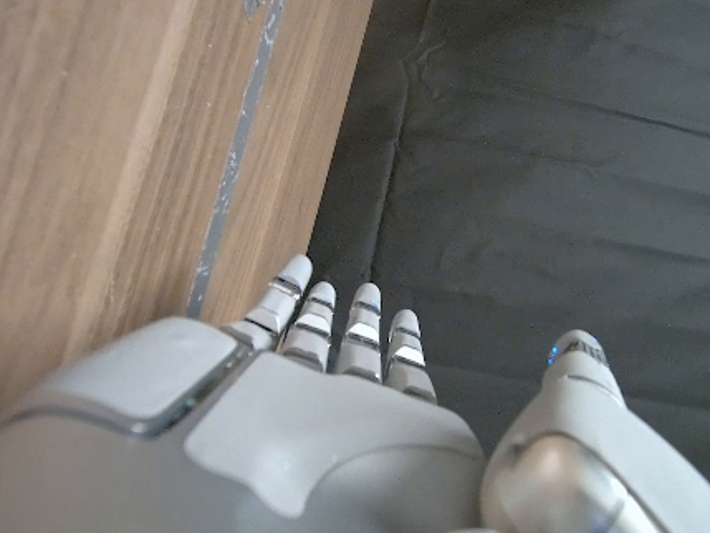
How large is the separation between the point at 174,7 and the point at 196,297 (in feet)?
0.461

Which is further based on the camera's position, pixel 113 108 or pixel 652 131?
pixel 652 131

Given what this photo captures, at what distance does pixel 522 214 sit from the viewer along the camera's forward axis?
19.45 inches

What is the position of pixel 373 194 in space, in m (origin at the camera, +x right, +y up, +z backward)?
(0.029, 0.092, -0.522)

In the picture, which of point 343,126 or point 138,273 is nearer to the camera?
point 138,273

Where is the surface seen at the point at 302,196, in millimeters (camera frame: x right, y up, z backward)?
(-56, 72, -429)

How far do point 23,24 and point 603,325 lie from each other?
0.580m

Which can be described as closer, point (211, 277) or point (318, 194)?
point (211, 277)

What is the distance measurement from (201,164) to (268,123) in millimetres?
90

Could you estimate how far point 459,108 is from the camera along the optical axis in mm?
516

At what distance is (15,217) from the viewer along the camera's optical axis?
123 millimetres

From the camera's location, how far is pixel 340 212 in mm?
524

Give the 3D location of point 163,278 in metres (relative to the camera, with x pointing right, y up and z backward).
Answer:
(-0.097, -0.007, -0.203)

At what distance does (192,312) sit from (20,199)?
0.128 metres

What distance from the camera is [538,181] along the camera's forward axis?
1.622 ft

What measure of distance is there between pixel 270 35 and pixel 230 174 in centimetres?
8.9

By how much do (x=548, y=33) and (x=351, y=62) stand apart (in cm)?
28.2

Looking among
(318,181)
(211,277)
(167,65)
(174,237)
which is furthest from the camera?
(318,181)

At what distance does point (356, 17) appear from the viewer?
18.70 inches

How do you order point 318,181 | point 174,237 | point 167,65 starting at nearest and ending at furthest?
1. point 167,65
2. point 174,237
3. point 318,181

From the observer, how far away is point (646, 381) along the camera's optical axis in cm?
46.3

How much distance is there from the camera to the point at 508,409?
0.480 m

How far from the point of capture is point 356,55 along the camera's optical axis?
0.523 meters
